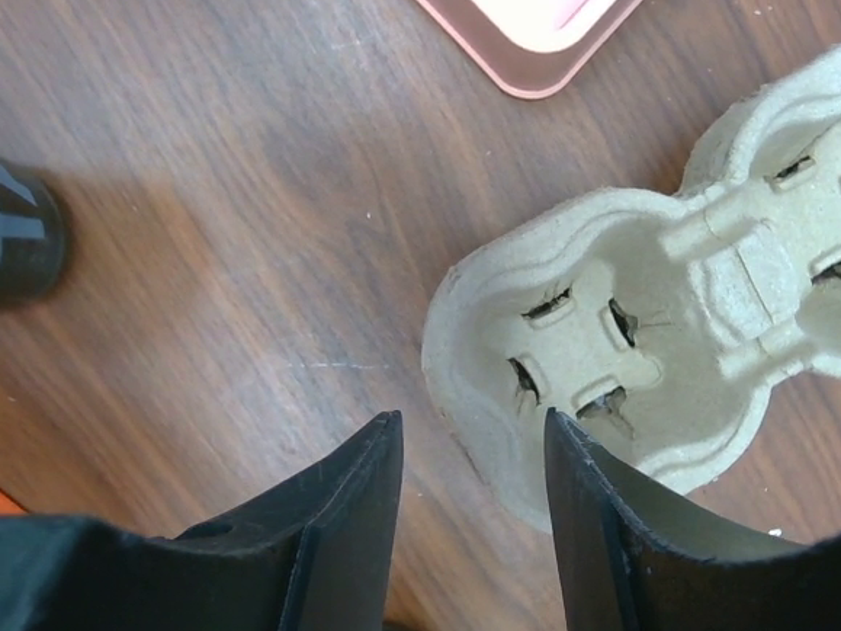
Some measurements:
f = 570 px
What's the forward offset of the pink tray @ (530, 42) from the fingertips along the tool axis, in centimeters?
13.6 centimeters more.
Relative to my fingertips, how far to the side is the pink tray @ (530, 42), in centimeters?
2.1 centimeters to the right, approximately.
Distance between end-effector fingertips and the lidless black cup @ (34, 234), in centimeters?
Close to 18.8 centimeters.
